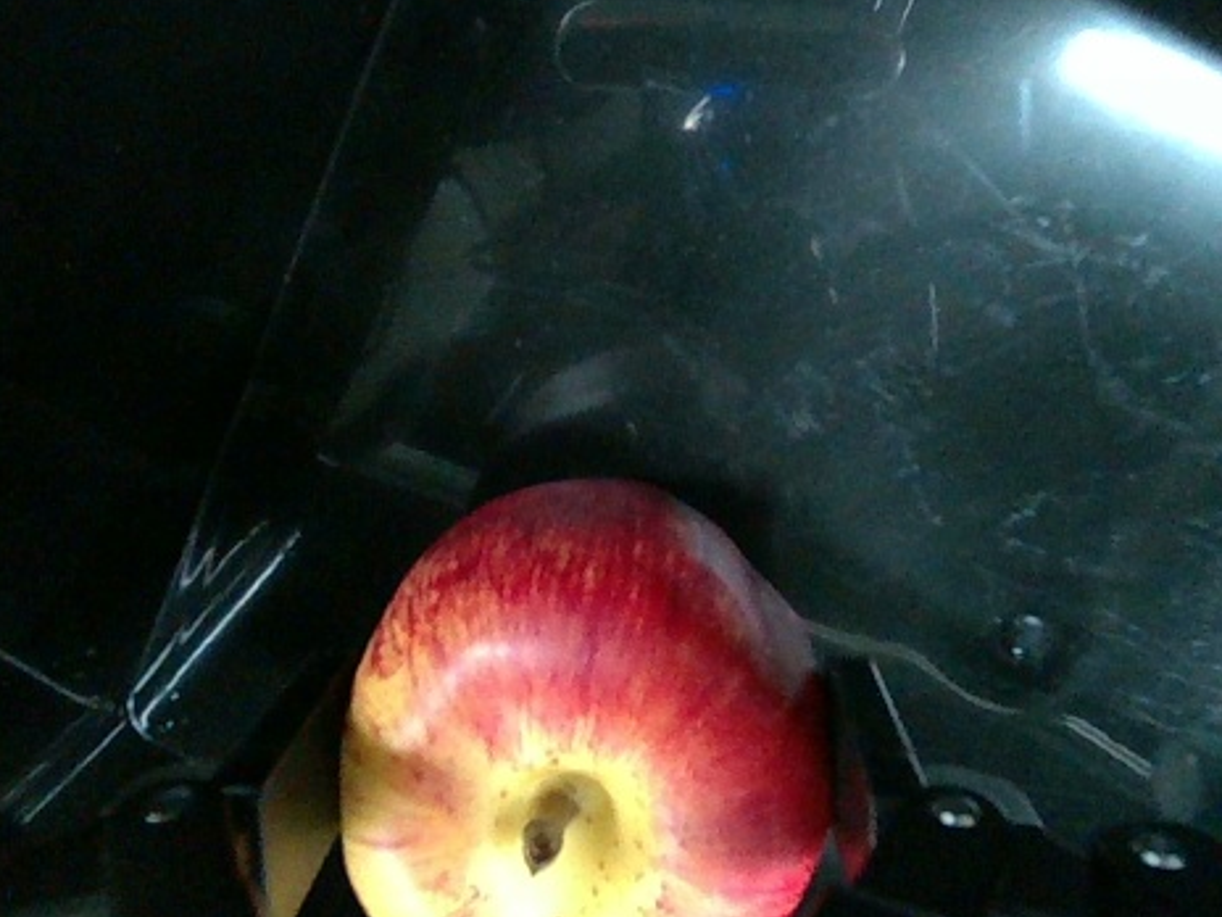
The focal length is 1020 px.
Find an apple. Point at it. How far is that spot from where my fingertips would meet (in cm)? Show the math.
Where the fingertips would meet: at (589, 734), depth ≈ 16.4 cm
Apple: at (583, 754), depth ≈ 12.8 cm
Forward = object depth − fingertip depth = 12.8 − 16.4 = -3.6 cm
Right of the fingertips ≈ 0.1 cm
Down from the fingertips ≈ -1.1 cm
Total distance = √(forward² + right² + down²) = √((-3.6)² + 0.1² + (-1.1)²) = 3.8 cm
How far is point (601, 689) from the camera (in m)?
0.13
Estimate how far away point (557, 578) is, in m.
0.13
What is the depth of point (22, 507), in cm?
13.9
